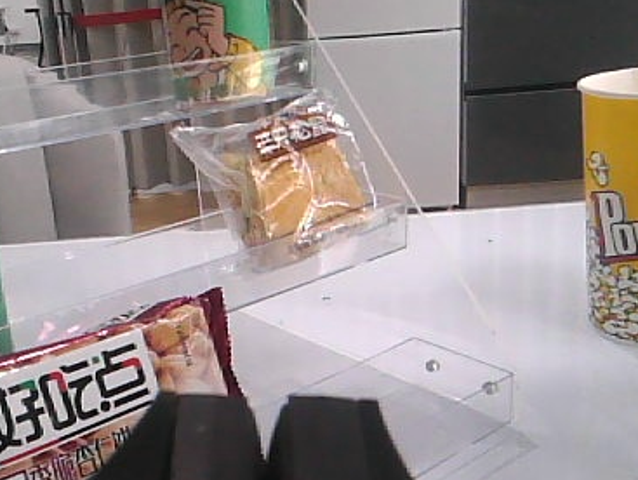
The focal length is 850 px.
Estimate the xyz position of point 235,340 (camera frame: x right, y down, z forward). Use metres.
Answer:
(-0.065, 0.078, 0.657)

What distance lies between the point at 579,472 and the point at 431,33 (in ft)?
9.949

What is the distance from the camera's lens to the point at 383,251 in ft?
1.727

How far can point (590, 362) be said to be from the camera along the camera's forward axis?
589mm

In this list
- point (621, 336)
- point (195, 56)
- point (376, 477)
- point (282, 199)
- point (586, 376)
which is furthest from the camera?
point (621, 336)

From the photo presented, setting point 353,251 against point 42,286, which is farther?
point 42,286

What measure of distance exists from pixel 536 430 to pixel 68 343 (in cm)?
29.0

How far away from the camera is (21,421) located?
1.087 ft

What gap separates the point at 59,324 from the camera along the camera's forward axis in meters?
0.376

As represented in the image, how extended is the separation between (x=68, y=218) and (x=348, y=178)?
1.228m

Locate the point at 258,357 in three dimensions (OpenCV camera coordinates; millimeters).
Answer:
(-45, 87, 624)

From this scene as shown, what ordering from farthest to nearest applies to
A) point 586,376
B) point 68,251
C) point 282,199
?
point 68,251, point 586,376, point 282,199

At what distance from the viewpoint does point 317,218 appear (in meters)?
0.498

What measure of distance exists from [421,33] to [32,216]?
212.8 cm

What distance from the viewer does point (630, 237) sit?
582mm

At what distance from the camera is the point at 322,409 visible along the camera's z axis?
108mm

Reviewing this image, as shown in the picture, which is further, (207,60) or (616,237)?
(616,237)

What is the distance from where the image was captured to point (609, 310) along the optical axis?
616mm

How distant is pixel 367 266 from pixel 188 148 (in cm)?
34.2

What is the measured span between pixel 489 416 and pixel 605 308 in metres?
0.148

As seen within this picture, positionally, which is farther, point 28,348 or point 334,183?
point 334,183

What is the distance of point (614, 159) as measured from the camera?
1.878ft

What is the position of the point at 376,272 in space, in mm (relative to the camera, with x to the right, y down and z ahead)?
(52, 29, 780)
